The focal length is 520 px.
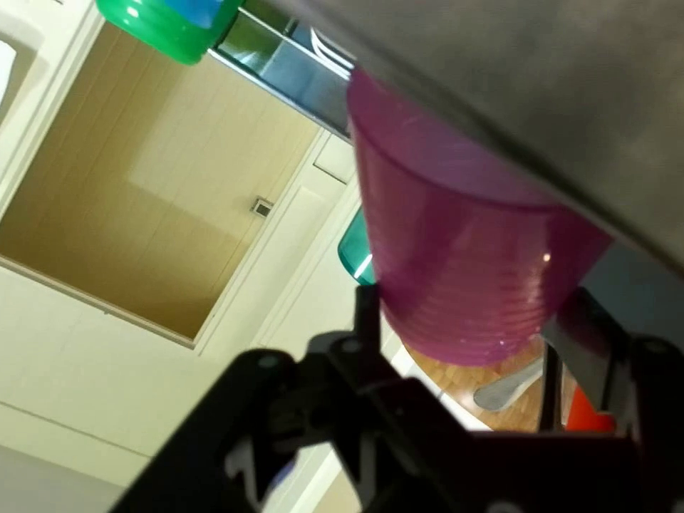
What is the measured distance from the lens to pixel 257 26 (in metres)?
0.370

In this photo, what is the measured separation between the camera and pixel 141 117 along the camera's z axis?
8.856 feet

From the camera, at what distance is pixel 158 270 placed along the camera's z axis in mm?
2871

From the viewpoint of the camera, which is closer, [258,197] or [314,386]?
[314,386]

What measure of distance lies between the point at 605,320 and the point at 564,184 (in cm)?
6.9

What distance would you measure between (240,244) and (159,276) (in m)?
0.461

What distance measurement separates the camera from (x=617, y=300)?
20.4 centimetres

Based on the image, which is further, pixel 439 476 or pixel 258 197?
pixel 258 197

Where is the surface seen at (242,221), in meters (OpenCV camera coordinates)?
(-0.537, -0.192, 2.879)

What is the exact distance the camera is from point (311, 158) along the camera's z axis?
6.500 feet

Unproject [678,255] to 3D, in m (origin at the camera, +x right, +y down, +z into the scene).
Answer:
(0.055, 0.000, 0.082)

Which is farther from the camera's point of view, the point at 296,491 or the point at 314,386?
the point at 296,491

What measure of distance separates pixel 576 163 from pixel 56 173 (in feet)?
9.917

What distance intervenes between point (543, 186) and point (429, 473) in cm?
4.9

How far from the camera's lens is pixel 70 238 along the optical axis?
2.775 metres

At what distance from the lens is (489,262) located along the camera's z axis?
108 millimetres

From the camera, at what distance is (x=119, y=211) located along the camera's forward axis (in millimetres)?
2778
